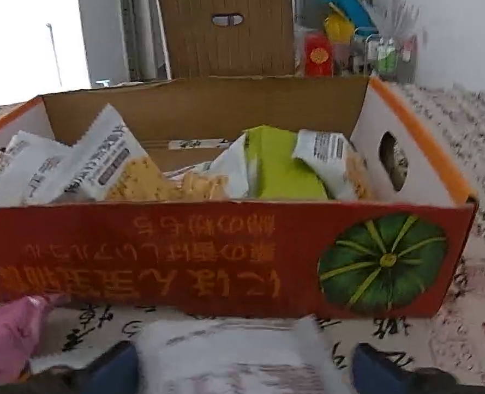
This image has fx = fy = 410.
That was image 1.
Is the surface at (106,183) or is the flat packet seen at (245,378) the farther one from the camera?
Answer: surface at (106,183)
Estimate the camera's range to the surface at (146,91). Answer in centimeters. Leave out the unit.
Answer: 36.8
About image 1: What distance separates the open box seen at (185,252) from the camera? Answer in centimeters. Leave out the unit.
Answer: 17.3
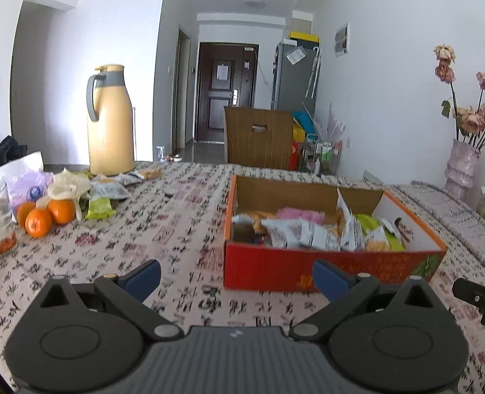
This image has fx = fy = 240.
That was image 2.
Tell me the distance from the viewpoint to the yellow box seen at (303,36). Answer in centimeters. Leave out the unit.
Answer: 266.2
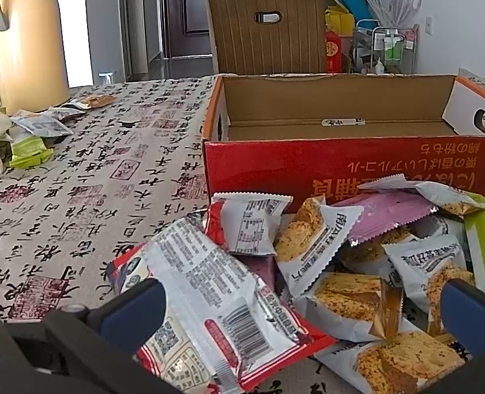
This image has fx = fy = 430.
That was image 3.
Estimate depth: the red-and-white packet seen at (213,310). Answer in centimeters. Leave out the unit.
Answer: 21.3
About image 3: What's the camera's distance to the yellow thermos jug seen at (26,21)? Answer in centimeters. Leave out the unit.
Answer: 62.4
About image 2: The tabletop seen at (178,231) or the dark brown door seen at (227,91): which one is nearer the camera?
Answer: tabletop
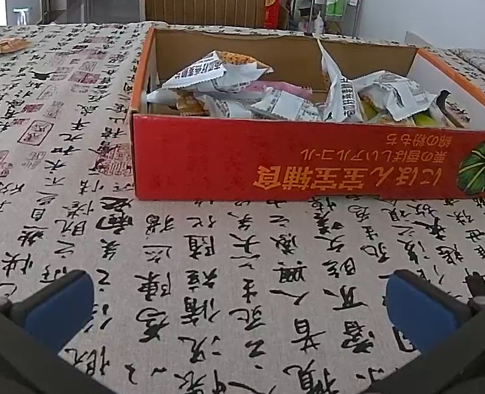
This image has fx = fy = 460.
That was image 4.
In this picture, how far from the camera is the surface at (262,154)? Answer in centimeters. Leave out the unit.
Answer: 31.7
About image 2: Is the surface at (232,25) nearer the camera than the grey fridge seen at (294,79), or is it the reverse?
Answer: grey fridge seen at (294,79)
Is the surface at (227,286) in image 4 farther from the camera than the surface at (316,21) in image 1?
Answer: No
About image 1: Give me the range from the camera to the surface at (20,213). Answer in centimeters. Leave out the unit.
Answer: 16.7
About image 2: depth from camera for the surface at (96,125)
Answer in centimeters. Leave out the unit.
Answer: 52.5
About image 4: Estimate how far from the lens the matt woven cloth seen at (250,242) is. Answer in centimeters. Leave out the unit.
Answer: 30.8
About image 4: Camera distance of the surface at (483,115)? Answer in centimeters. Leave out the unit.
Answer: 40.0
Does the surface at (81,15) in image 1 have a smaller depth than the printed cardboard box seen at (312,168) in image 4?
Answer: No
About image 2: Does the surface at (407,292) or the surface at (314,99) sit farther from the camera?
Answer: surface at (314,99)
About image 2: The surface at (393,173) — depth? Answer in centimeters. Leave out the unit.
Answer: 123.0
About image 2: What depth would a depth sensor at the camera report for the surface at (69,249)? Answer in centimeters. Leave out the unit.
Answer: 28.7
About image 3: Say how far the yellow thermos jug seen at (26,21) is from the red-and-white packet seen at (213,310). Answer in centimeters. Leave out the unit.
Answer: 64.8
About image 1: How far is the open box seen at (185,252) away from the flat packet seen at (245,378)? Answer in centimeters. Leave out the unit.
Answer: 6.4
